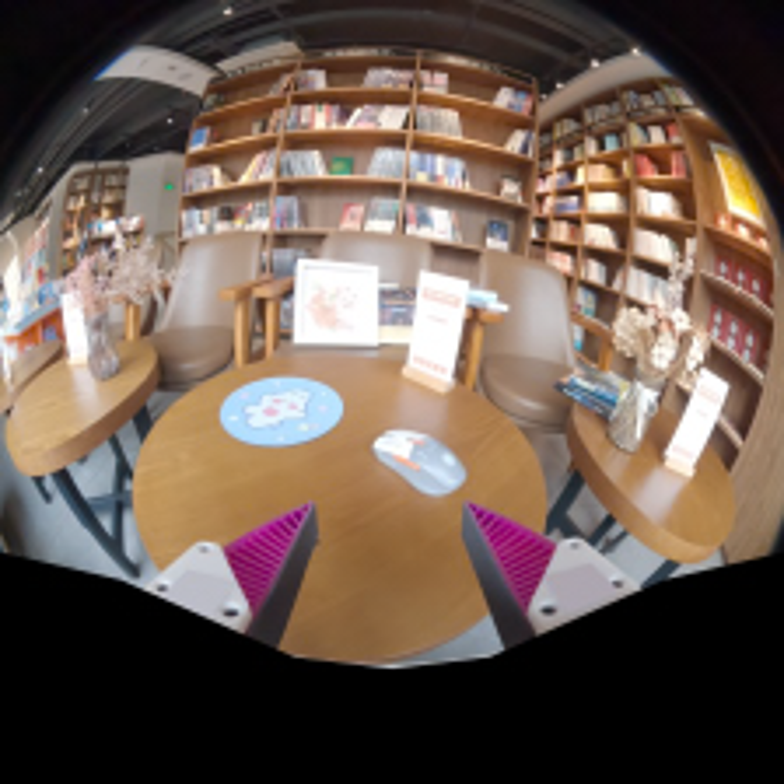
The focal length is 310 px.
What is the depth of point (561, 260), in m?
2.86
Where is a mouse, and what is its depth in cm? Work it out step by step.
Pixel: (421, 460)
Edges: (407, 478), (435, 442)
Size in the image = √((435 - 407)² + (478 - 442)²) = 46 px
True size ≈ 5.6 cm
Depth = focal length × true size / size in the image = 310 × 5.6 / 46 = 37.7 cm
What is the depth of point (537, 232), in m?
3.54
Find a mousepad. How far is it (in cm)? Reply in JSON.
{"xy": [271, 411], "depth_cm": 46.1}
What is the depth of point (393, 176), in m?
1.61
